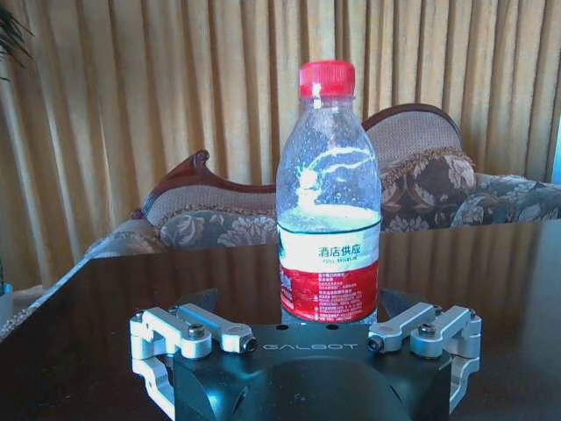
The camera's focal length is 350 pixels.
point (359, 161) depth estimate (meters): 0.20
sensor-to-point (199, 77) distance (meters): 2.04
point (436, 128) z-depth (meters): 1.73
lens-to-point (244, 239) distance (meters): 1.43
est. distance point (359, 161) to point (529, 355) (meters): 0.21
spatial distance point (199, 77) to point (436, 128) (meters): 1.36
